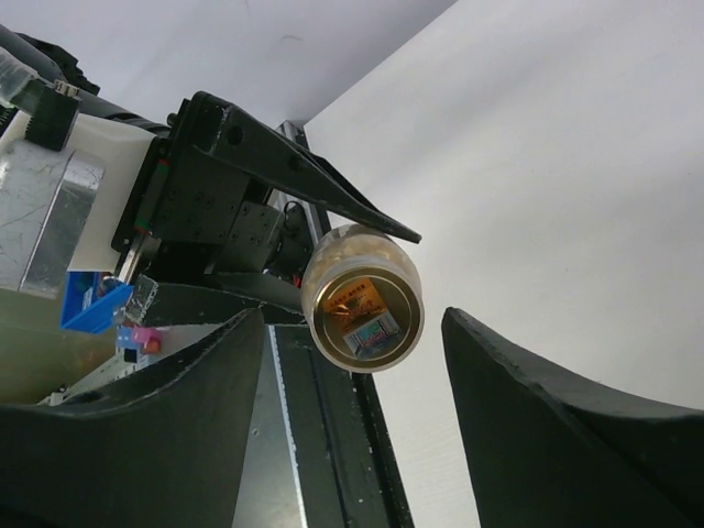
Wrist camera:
Question: Depth reading at point (272, 17)? Tell me briefly.
Answer: Its depth is about 0.668 m.

Question: Depth reading at point (25, 227)? Tell me briefly.
Answer: Its depth is about 0.122 m.

Question: Depth reading at point (686, 329)? Tell me briefly.
Answer: Its depth is about 0.387 m.

Question: Depth reading at point (616, 62)? Tell me briefly.
Answer: Its depth is about 0.502 m.

Question: Depth reading at point (110, 44)? Tell me briefly.
Answer: Its depth is about 0.650 m.

Question: Depth reading at point (67, 286)? Tell me briefly.
Answer: Its depth is about 1.018 m.

